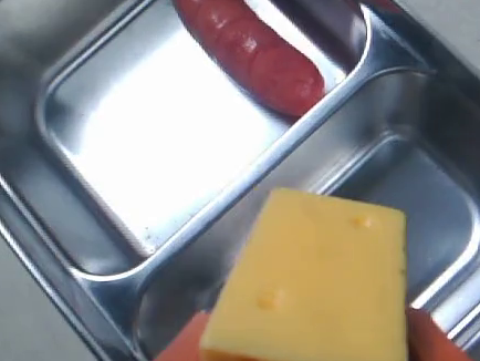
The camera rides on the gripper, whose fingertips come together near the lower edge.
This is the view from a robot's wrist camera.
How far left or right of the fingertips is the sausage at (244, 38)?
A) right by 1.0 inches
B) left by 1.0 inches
B
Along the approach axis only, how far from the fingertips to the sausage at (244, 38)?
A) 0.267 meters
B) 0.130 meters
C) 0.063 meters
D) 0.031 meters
B
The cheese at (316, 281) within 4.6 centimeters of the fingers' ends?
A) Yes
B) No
A
